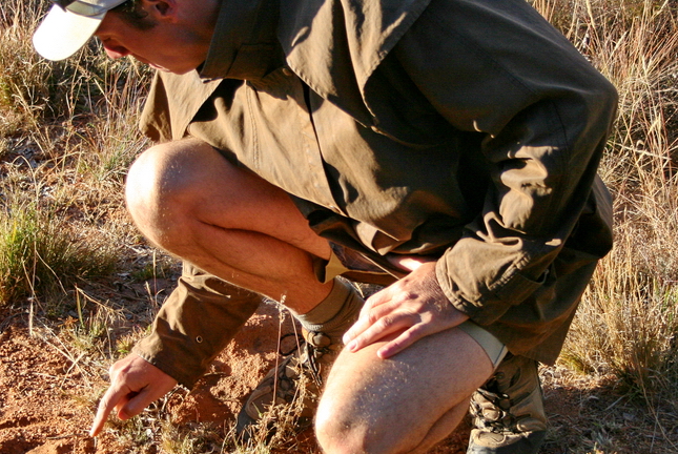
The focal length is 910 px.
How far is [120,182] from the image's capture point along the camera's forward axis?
3889 mm

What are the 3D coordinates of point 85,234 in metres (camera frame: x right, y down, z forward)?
(-1.01, 0.03, 3.56)

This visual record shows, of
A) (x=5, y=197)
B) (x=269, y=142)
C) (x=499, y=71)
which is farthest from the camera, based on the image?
(x=5, y=197)

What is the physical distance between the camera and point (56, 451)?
104 inches

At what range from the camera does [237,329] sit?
2.69 metres

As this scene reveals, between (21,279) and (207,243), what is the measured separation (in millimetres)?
1078

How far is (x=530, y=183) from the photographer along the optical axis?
6.42ft

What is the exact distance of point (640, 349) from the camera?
9.25 ft

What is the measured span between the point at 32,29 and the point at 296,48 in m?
2.81

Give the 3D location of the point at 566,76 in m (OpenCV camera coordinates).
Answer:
(0.48, -0.32, 1.95)

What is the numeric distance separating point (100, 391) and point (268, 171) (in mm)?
972

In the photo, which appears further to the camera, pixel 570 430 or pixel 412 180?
pixel 570 430

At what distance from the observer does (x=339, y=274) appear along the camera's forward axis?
2.64m

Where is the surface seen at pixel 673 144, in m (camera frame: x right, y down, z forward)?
(1.40, -0.35, 3.91)

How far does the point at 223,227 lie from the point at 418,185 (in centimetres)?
63

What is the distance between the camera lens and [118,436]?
270 centimetres

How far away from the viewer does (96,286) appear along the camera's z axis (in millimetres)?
3341

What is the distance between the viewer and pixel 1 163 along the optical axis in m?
4.02

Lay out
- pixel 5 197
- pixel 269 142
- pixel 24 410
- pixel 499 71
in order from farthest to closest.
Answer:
pixel 5 197 → pixel 24 410 → pixel 269 142 → pixel 499 71

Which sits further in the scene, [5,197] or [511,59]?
[5,197]

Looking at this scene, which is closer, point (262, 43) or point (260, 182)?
point (262, 43)

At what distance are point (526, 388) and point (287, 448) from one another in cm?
70

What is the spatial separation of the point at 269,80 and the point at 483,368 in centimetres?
86
